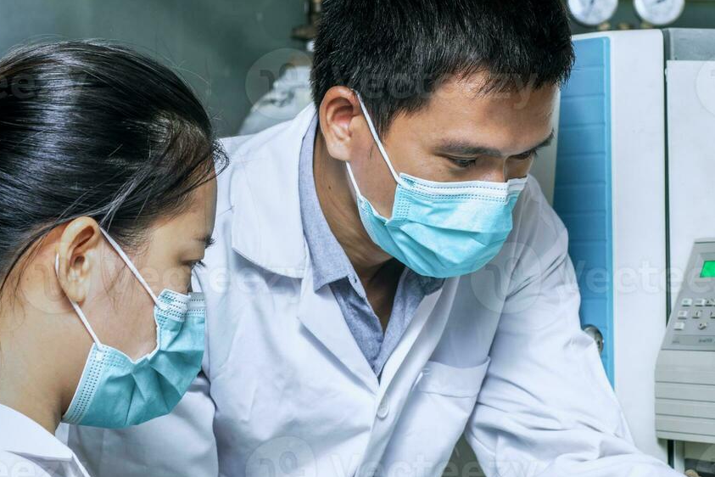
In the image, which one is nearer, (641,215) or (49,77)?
(49,77)

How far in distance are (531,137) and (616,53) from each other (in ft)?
0.80

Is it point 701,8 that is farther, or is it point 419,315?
point 701,8

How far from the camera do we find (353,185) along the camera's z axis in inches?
52.7

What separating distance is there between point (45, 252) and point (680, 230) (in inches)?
31.8

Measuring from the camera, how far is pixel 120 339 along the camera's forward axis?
986 millimetres

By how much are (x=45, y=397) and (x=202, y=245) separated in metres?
0.19

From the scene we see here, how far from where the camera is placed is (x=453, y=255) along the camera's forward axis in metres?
1.29

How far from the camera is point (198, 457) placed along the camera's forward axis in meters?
1.27

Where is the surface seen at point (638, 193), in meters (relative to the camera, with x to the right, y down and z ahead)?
(0.34, -0.05, 1.42)

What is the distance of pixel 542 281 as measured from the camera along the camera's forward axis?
1.47m

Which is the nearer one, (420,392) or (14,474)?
(14,474)

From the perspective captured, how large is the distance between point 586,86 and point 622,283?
9.8 inches

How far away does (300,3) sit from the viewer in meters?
3.21

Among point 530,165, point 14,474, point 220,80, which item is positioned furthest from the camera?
point 220,80

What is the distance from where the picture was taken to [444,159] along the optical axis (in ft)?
4.15

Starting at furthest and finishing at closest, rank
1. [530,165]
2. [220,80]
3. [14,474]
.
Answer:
[220,80] → [530,165] → [14,474]

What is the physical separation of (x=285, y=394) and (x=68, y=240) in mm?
468

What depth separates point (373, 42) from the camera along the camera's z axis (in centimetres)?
129

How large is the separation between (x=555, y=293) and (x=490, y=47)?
38cm

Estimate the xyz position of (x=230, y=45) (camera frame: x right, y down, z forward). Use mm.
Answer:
(-345, -521, 3174)

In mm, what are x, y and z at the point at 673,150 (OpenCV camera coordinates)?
(381, -106, 1419)

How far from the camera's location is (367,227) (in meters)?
1.33
